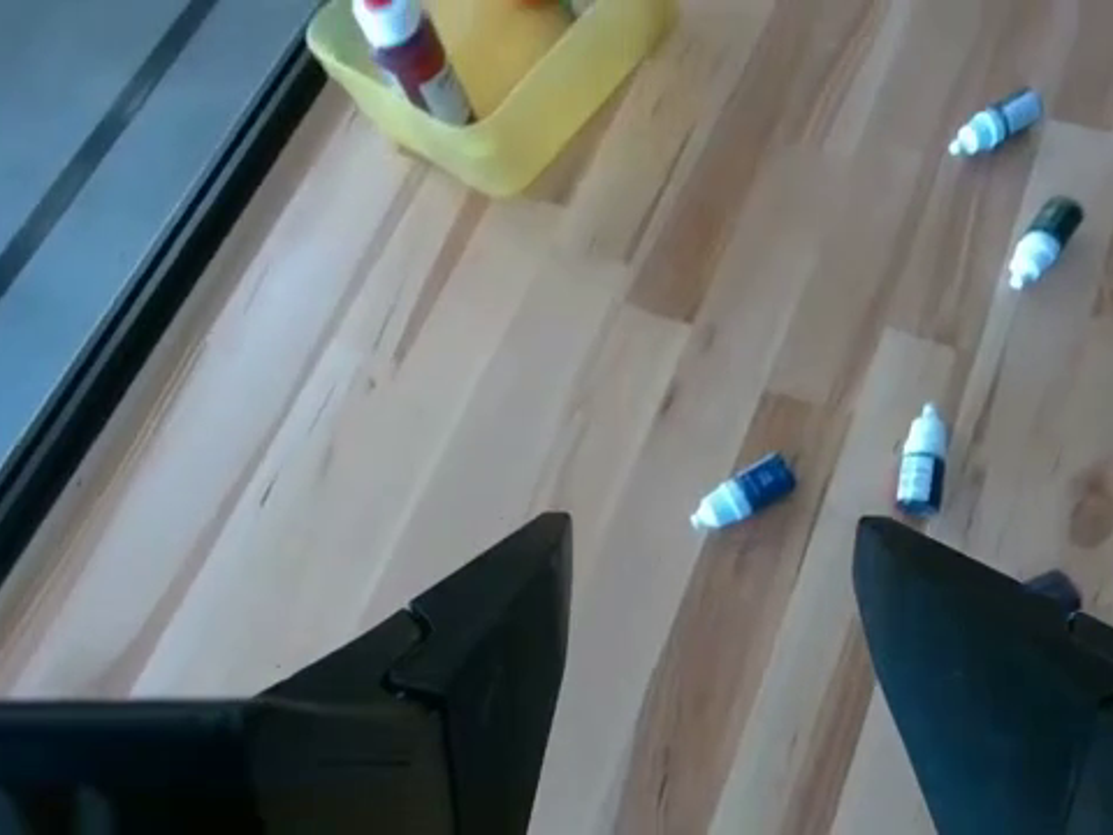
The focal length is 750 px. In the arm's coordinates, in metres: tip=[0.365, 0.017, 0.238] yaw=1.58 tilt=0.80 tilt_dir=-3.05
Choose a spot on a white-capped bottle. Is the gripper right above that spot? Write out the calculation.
White-capped bottle: pixel (1014, 114)
Spot straight below the gripper: (730, 709)
Offset right in the picture ≈ 0.158 m
Offset up in the picture ≈ 0.279 m
Picture right, in the arm's axes = (cos(yaw), sin(yaw)) = (cos(1.58), sin(1.58)) = (-0.009, 1.000)
Picture up, in the arm's axes = (-sin(yaw), cos(yaw)) = (-1.000, -0.009)
Move = offset right × picture right + offset up × picture up = 0.158 × (-0.009, 1.000) + 0.279 × (-1.000, -0.009) = (-0.280, 0.155) m
Goal = tip + move = (0.365, 0.017) + (-0.280, 0.155) = (0.085, 0.172) m
Distance to move = √((-0.280)² + 0.155²) = 0.320 m
Lined up (within 0.02 m)? 0.320 ≥ 0.02, so no
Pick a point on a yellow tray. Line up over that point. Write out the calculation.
Yellow tray: pixel (495, 151)
Spot straight below the gripper: (730, 709)
Offset right in the picture ≈ -0.107 m
Offset up in the picture ≈ 0.259 m
Picture right, in the arm's axes = (cos(yaw), sin(yaw)) = (cos(1.58), sin(1.58)) = (-0.009, 1.000)
Picture up, in the arm's axes = (-sin(yaw), cos(yaw)) = (-1.000, -0.009)
Move = offset right × picture right + offset up × picture up = -0.107 × (-0.009, 1.000) + 0.259 × (-1.000, -0.009) = (-0.258, -0.109) m
Goal = tip + move = (0.365, 0.017) + (-0.258, -0.109) = (0.107, -0.092) m
Distance to move = √((-0.258)² + (-0.109)²) = 0.280 m
Already lined up (within 0.02 m)? 0.280 ≥ 0.02, so no
